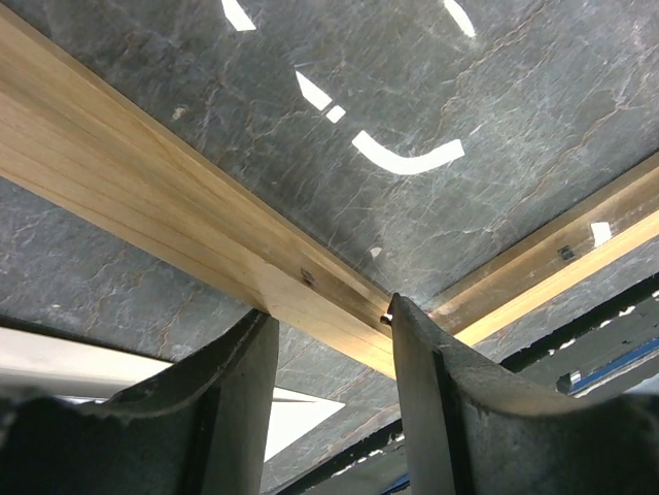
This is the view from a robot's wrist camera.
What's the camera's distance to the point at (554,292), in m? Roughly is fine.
Around 0.16 meters.
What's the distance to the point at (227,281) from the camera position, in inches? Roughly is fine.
About 5 inches from the camera.
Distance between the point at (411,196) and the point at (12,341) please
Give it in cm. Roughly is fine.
It comes to 12 centimeters.
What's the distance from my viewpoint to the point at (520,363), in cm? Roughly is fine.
It's roughly 24 centimeters from the lens.
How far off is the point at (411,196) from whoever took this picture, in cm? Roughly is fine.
The camera is 13 centimeters from the point at (411,196).
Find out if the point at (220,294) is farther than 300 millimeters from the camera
No
